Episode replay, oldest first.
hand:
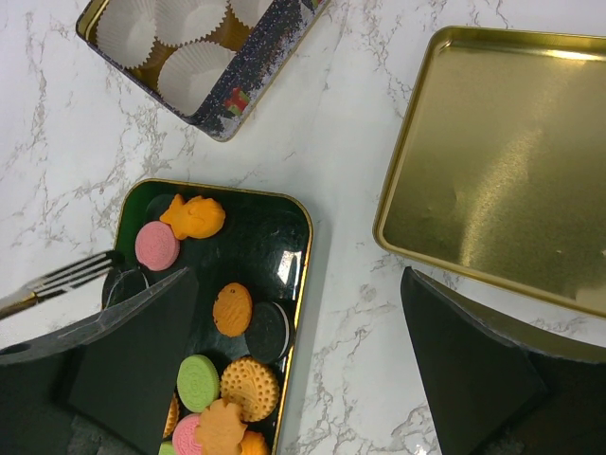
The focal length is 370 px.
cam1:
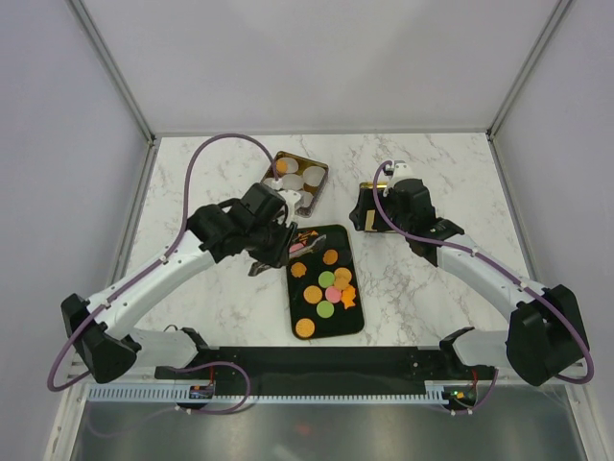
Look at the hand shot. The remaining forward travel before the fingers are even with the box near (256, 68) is 21 cm.
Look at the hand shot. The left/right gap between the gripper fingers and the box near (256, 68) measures 3 cm left.
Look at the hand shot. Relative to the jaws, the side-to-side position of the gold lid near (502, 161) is 14 cm right.
